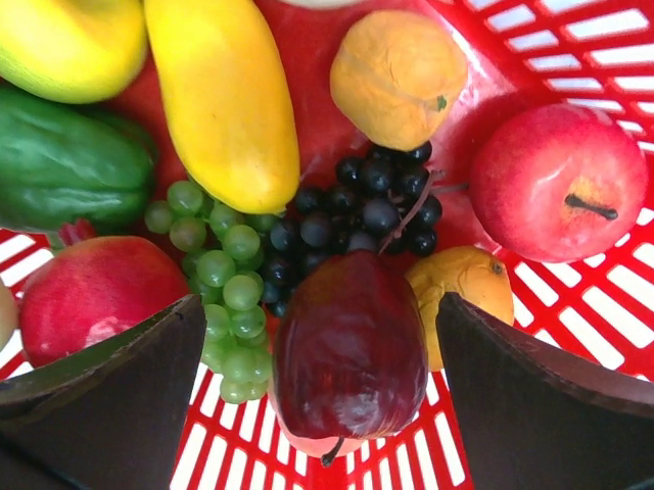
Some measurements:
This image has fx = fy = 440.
how far away is the spot at [161, 380] from the spot at [330, 169]
(in inches) -> 6.6 inches
If you measured straight from the spot at [37, 462] to the spot at [229, 233] with a ruler, what would you get? (in inches) -> 6.6 inches
Which one is more in the foreground, the spot at [172, 123] or the spot at [593, 446]? -> The spot at [593, 446]
Please tell me the depth of the spot at [330, 169] as seen from the camera. (in inches) -> 9.9 inches
If you stretched a string from the spot at [172, 123] straight to the spot at [612, 118], how long would it be? (in inches) -> 7.9 inches
The spot at [612, 118] vs the spot at [37, 462]: is the first one farther from the camera? Return a boolean. -> True
Relative to the camera, is the spot at [161, 380] farther off than the spot at [229, 233]? Return a boolean. -> False
